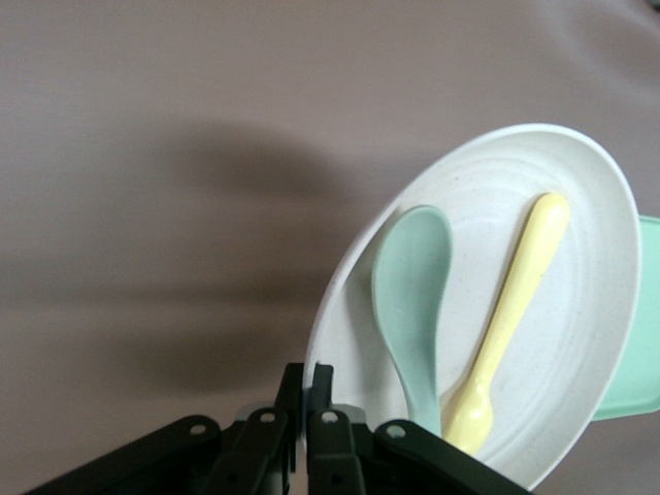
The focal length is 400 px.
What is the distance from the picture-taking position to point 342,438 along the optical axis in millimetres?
107

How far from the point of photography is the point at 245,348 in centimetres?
32.1

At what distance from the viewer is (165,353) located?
29.8 centimetres

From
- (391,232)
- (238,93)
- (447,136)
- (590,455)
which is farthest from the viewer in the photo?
(590,455)

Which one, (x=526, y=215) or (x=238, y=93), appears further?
(x=238, y=93)

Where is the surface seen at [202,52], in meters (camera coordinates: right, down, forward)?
(-0.086, -0.132, 0.262)

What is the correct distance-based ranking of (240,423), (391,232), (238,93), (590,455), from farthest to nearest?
(590,455)
(238,93)
(391,232)
(240,423)

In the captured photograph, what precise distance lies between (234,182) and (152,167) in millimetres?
55

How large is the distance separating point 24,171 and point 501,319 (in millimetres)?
293

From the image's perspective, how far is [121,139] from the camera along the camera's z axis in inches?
10.08

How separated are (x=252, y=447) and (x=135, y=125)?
232 mm

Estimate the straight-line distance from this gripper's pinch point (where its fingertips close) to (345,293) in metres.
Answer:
0.050

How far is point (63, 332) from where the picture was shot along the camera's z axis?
0.270 meters

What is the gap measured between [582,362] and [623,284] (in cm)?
5.1

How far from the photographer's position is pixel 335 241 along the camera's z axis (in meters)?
0.329

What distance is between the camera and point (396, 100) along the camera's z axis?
0.320 meters

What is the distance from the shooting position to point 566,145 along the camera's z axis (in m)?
0.191

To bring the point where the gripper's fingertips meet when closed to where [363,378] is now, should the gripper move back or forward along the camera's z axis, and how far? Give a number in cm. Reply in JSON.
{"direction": "forward", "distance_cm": 3.1}

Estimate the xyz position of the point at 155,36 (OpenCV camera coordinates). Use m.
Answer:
(-0.112, -0.136, 0.250)

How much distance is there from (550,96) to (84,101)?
1.269 feet

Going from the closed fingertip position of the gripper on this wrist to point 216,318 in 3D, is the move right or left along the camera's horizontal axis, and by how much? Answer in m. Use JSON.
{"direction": "left", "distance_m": 0.080}

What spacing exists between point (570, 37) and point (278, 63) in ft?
0.926

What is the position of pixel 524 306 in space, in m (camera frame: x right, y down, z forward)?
(0.103, 0.029, 0.214)

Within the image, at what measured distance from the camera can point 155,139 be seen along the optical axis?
10.37 inches

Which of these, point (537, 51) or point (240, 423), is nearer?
point (240, 423)

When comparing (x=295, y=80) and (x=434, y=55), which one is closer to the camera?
(x=295, y=80)

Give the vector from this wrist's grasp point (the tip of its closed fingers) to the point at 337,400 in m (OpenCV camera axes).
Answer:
(0.012, 0.009, 0.026)
